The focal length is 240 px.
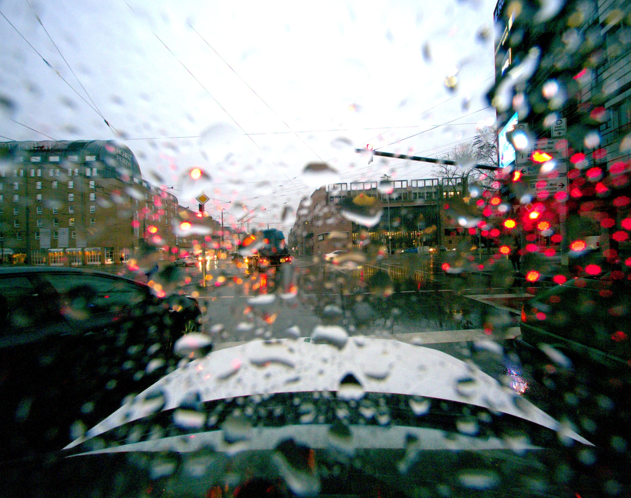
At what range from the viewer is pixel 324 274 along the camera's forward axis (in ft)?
96.9

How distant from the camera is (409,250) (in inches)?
1839

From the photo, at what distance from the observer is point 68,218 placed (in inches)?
2059

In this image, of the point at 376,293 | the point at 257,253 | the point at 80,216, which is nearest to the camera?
the point at 376,293

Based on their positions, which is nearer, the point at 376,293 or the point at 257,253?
the point at 376,293

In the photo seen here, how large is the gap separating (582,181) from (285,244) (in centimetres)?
1759

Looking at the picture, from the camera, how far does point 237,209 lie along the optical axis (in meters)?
11.2

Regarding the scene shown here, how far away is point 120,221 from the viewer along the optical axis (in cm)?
5439

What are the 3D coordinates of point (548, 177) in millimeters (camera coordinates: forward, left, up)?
(11804, -11430, 3451)

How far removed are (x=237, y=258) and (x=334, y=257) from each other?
15527mm

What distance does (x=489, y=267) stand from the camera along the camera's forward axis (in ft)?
43.0

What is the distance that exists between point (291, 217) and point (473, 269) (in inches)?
547

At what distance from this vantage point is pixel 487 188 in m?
13.1

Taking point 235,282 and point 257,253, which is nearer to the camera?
point 235,282

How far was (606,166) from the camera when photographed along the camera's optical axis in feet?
34.4

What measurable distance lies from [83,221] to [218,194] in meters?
63.5

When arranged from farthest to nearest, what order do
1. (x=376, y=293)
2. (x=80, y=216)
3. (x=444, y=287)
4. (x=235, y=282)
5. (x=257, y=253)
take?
(x=80, y=216)
(x=257, y=253)
(x=235, y=282)
(x=444, y=287)
(x=376, y=293)

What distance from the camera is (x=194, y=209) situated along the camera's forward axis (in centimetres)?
1048

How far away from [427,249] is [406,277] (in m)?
6.95

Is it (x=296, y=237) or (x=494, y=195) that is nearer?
(x=494, y=195)

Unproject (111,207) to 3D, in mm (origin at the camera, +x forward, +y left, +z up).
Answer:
(52784, 46674, 8929)

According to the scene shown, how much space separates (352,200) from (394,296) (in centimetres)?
3379

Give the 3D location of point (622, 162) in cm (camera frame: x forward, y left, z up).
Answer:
(995, -1275, 356)
